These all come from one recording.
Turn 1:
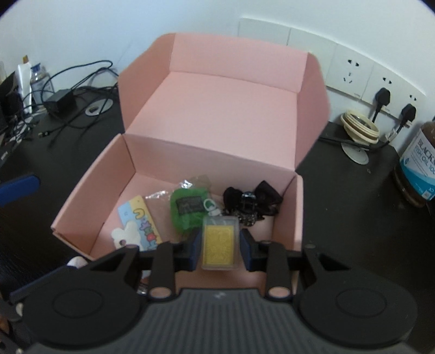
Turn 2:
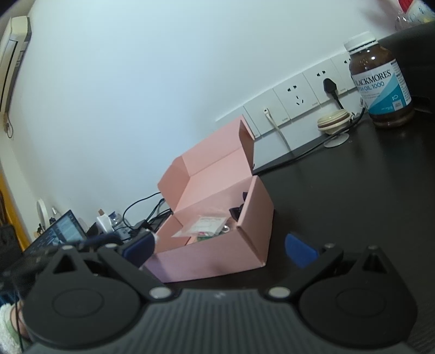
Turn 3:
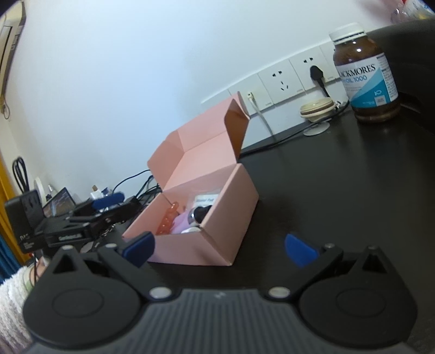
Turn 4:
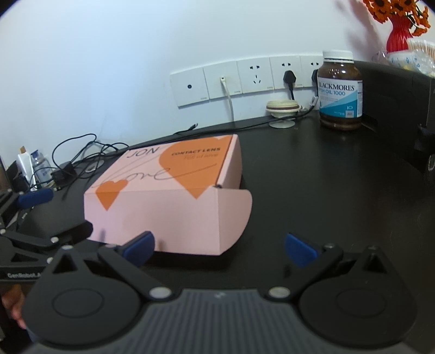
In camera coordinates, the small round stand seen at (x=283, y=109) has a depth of 0.427 m.
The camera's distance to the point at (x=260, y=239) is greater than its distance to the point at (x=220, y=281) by 0.029 m.
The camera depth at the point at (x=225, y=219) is 0.165 m.
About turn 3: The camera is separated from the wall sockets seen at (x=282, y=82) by 0.411 m.
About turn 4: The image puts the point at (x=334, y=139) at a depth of 0.320 m.
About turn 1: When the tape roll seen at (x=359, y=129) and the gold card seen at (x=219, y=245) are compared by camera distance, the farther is the tape roll.
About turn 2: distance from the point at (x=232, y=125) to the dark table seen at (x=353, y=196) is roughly 0.251 m
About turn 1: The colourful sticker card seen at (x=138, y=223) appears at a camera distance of 0.178 m.
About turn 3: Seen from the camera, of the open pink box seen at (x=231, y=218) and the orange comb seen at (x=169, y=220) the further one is the orange comb.
